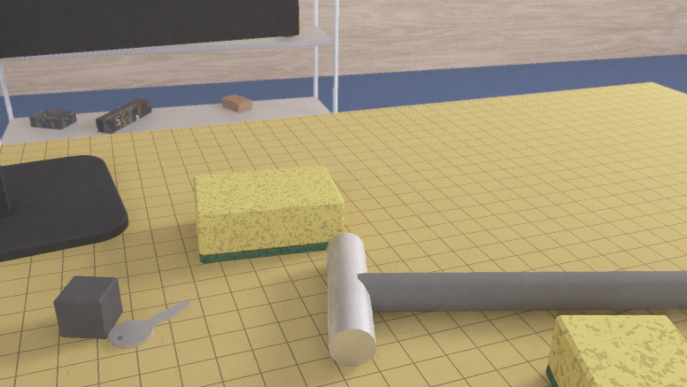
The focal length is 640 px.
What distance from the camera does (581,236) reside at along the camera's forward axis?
1.661 ft

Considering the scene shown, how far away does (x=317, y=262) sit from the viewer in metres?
0.46

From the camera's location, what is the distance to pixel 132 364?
36.2cm

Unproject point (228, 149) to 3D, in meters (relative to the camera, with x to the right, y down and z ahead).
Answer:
(-0.119, -0.046, 0.665)

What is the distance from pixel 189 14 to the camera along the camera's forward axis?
527 millimetres

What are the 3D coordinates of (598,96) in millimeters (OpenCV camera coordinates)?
(350, -134, 869)

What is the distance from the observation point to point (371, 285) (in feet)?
1.30

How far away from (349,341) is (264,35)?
0.31 meters

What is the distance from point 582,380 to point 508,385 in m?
0.05

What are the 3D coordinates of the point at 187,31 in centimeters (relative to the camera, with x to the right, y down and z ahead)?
(-13.0, -13.4, 53.2)

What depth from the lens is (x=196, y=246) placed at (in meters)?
0.48

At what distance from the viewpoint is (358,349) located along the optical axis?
35.7 cm

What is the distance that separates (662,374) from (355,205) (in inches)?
11.66

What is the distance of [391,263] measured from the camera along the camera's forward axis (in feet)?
1.52

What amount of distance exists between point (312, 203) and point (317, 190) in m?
0.02

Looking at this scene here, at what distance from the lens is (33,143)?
0.67 meters

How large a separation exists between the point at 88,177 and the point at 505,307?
0.38 meters
